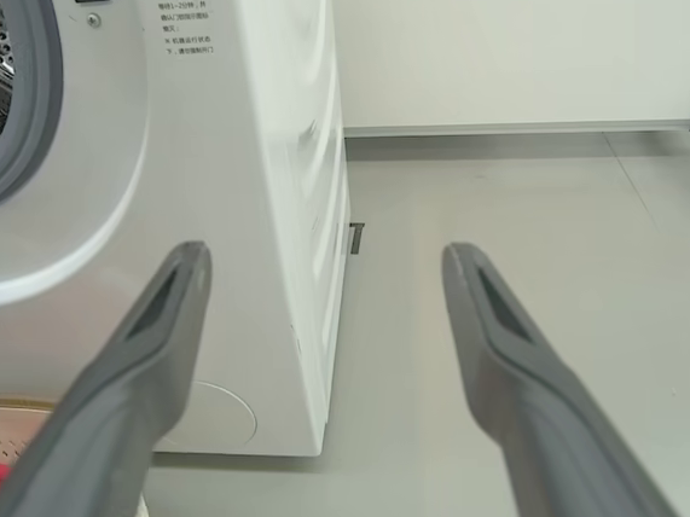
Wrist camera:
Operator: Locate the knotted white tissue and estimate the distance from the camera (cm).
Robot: I can't spot any knotted white tissue.
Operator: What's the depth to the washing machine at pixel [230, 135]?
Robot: 35.7 cm
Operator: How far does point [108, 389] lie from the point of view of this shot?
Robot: 7.6 cm
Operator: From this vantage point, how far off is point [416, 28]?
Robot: 87.3 cm
